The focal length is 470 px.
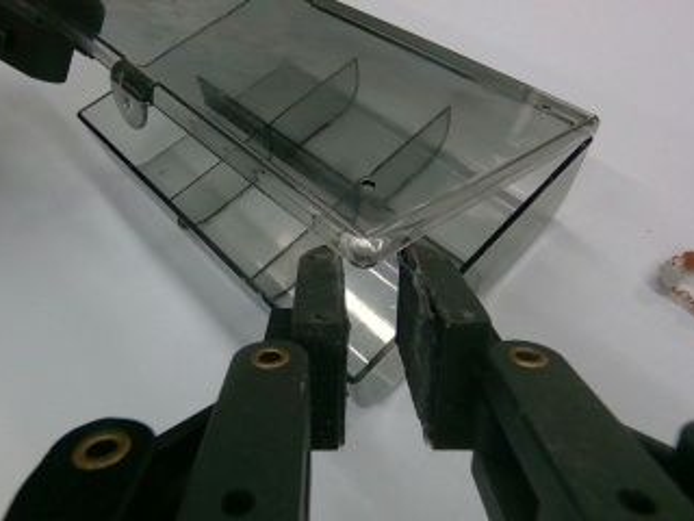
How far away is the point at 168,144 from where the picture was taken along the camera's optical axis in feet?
0.837

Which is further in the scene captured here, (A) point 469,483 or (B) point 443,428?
(A) point 469,483

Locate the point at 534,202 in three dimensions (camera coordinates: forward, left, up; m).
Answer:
(0.162, -0.064, 0.020)

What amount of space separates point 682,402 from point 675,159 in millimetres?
112

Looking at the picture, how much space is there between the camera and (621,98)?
9.30 inches

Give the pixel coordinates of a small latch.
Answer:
(129, 83)

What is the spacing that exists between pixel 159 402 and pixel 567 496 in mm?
168

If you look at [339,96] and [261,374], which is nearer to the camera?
[261,374]

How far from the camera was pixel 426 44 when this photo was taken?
0.204 m

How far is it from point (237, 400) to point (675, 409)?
0.163m

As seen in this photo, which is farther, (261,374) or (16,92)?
(16,92)

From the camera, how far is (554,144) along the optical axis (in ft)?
0.555

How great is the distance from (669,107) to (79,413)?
0.298 meters

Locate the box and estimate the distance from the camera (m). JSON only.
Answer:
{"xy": [512, 233], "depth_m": 0.167}

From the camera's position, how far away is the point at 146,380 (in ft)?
0.614

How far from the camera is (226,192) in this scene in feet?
0.758

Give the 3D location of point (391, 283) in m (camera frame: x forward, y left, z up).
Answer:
(0.195, -0.018, -0.009)

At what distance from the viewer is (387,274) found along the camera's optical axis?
0.648ft

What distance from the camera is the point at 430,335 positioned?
0.261ft
